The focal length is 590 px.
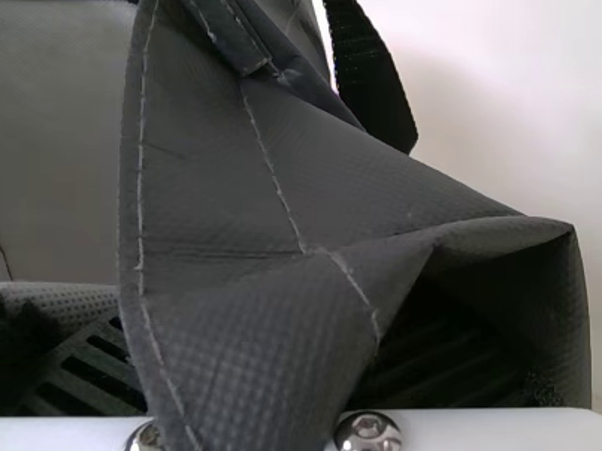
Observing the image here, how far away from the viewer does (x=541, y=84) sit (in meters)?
0.31

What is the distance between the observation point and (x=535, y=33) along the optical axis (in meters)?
0.30

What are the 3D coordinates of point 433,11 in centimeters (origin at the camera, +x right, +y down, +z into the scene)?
(8.5, -13.6, 36.7)

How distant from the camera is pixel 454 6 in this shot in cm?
34.8

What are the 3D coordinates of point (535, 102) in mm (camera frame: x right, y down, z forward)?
(133, -70, 323)

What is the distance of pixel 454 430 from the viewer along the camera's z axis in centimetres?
6.6

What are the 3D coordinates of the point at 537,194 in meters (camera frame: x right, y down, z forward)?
(0.148, -0.019, 0.358)

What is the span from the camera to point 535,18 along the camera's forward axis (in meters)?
0.30

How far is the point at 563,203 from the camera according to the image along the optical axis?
34.0cm

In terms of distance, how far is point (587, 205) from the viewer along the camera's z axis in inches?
12.74

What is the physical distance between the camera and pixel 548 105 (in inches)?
12.43

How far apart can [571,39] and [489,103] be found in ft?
0.26

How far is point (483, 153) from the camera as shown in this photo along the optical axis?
1.270 ft
